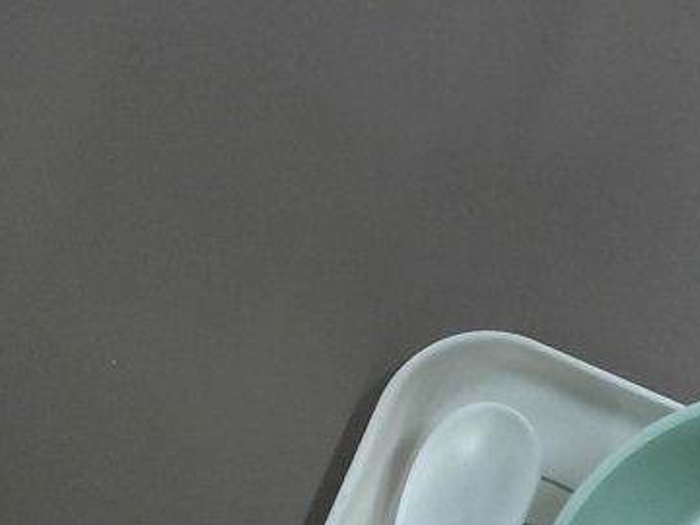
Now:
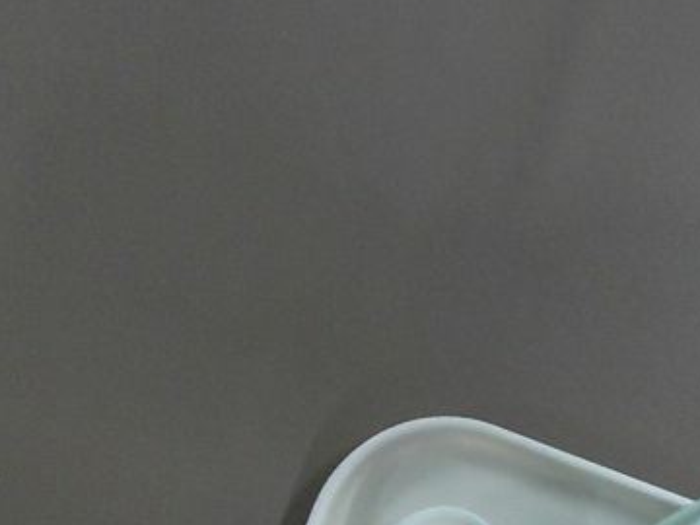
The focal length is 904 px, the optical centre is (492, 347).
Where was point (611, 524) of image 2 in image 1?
[632, 432]
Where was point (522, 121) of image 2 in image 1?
[571, 83]
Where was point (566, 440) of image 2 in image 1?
[596, 360]
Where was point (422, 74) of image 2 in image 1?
[487, 39]
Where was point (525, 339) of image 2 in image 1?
[565, 271]
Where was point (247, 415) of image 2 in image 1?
[325, 323]
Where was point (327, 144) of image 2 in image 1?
[403, 96]
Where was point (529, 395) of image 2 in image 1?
[566, 319]
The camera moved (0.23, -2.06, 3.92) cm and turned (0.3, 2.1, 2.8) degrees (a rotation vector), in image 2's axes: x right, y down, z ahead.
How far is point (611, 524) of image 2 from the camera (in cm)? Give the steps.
Same point in image 1: (632, 432)
Lens distortion: small
Corrected for the turn = (632, 432) rotated by (-0.3, -2.1, -2.8) degrees = (602, 430)
Parallax in y = 430 - 524 = -94 px
Pixels from centre = 430 - 347 = 83 px
Depth = (focal length · move down - pixels from centre · move ahead) / parallax = (904 · (-2.06) - 83 · 3.92) / (-94) = (-1862.24 - 325.36) / (-94) = -2187.6 / (-94) = 23.3 cm
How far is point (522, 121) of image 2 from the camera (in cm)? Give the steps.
Same point in image 1: (571, 83)
Lens distortion: small
Corrected for the turn = (571, 83) rotated by (-0.3, -2.1, -2.8) degrees = (525, 86)
Parallax in y = 86 - 121 = -35 px
Pixels from centre = 86 - 347 = -261 px
Depth = (focal length · move down - pixels from centre · move ahead) / parallax = (904 · (-2.06) - (-261) · 3.92) / (-35) = (-1862.24 - (-1023.12)) / (-35) = -839.12 / (-35) = 24.0 cm
